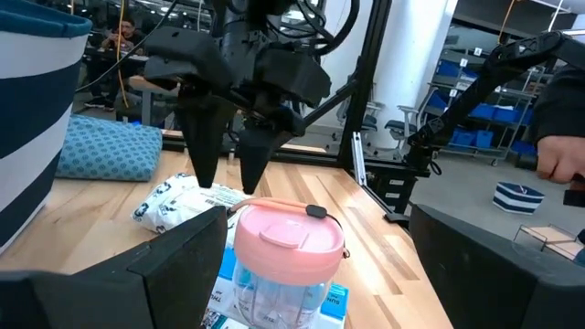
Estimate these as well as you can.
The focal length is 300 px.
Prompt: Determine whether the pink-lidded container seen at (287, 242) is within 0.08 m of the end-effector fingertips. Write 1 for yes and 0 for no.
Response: 0

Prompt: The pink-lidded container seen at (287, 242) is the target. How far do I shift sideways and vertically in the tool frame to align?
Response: 0.015 m left / 0.062 m down

